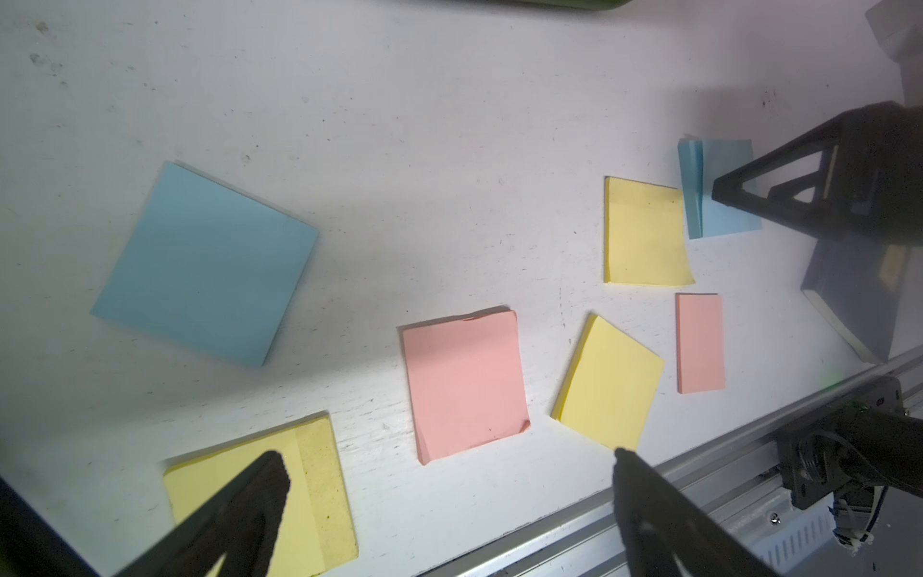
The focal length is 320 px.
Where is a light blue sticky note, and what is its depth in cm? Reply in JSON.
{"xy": [213, 259], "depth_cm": 17.0}
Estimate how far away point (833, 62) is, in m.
0.356
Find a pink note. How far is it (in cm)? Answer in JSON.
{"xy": [459, 355], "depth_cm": 20.5}
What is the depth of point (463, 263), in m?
0.213
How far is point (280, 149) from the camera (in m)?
0.182
